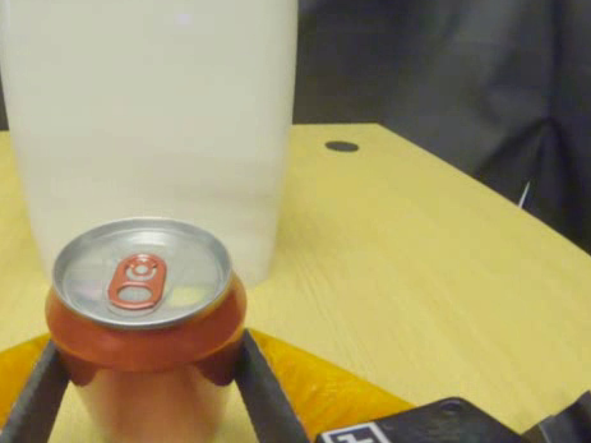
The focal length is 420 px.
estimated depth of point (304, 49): 67.7 cm.
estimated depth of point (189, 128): 23.2 cm.
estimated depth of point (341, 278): 33.3 cm.
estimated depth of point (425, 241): 39.3 cm.
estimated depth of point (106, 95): 20.4 cm.
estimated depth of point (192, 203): 26.4 cm.
